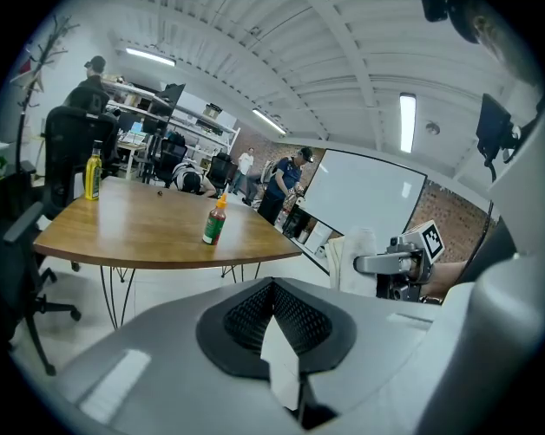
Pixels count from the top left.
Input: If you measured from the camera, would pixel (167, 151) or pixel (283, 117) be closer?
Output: pixel (167, 151)
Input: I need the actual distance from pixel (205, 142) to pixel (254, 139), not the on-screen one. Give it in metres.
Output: 2.53 m
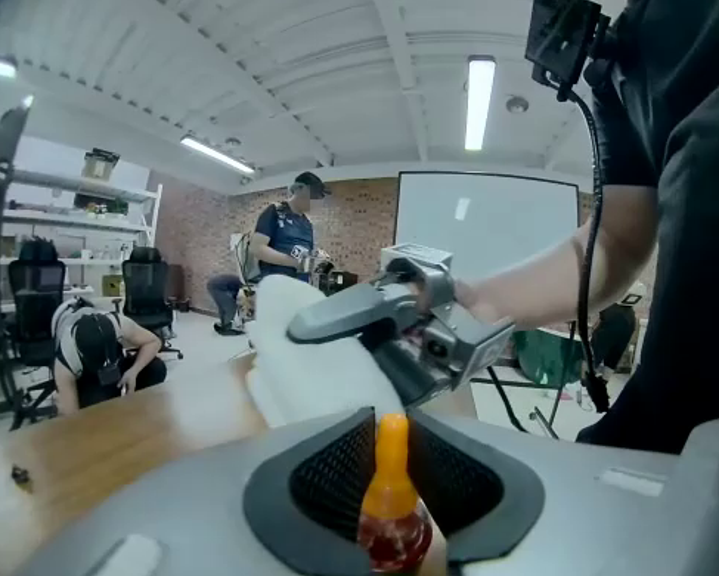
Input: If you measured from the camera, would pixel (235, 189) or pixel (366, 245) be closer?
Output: pixel (366, 245)
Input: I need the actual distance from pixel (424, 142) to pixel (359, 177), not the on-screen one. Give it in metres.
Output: 1.08 m
